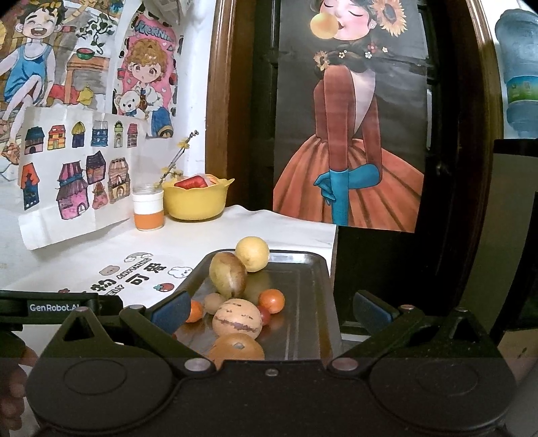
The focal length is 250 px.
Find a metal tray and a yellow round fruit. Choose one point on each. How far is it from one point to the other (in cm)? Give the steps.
Metal tray: pixel (305, 331), depth ≈ 25.8 cm
Yellow round fruit: pixel (253, 251), depth ≈ 37.6 cm
Difference across the image ≈ 10.3 cm
Depth difference = 37.6 - 25.8 = 11.8 cm
Distance = √(difference across the image² + depth difference²) = √(10.3² + 11.8²) = 15.7 cm
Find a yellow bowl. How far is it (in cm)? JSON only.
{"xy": [195, 204], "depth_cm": 61.4}
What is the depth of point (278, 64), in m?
0.824
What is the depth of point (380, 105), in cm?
79.7
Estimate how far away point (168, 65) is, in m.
0.576
